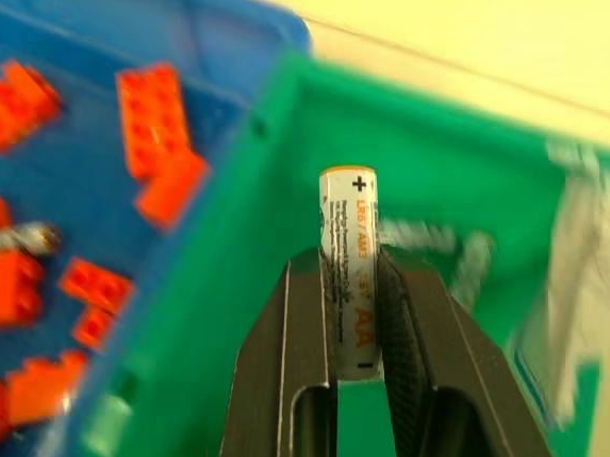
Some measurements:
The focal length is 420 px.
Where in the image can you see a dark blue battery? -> The camera can't see the dark blue battery from here.
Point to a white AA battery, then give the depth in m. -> (347, 282), 0.087 meters
